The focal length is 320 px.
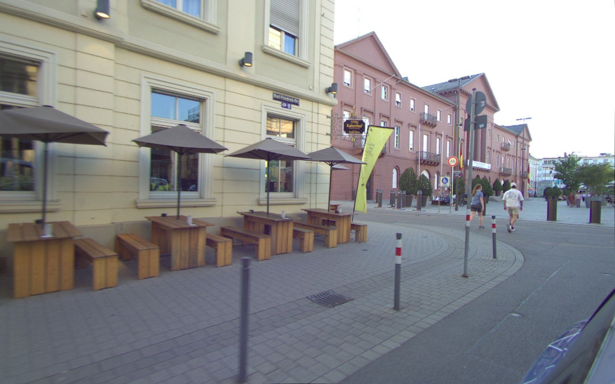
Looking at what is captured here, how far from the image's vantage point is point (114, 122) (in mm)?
6051

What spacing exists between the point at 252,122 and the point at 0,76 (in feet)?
15.3

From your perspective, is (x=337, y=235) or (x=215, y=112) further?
(x=337, y=235)

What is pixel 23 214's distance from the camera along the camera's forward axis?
202 inches

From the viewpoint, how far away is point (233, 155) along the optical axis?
24.7 ft

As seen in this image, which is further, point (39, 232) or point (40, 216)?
point (40, 216)

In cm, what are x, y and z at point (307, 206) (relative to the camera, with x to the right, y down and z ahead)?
(12, 53, 949)

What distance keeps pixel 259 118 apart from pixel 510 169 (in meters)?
77.9

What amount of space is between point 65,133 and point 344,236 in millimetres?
6188

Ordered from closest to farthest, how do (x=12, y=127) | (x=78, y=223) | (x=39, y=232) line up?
(x=12, y=127) → (x=39, y=232) → (x=78, y=223)

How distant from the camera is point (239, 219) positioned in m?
7.89

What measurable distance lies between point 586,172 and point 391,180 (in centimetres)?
1899

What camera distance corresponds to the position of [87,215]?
571cm

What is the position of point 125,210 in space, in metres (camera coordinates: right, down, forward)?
(-3.49, 0.41, 6.25)

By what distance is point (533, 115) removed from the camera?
33633 mm

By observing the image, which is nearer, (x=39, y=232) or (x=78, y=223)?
(x=39, y=232)

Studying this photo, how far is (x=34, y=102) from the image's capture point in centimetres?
529

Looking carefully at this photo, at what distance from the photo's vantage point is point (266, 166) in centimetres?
879

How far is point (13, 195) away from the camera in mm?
5197

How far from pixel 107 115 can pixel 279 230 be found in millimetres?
3909

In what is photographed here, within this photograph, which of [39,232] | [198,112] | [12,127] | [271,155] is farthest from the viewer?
[271,155]

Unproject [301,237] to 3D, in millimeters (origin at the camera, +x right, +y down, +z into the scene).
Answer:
(-40, 1076, 7233)

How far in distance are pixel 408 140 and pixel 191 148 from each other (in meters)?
38.3
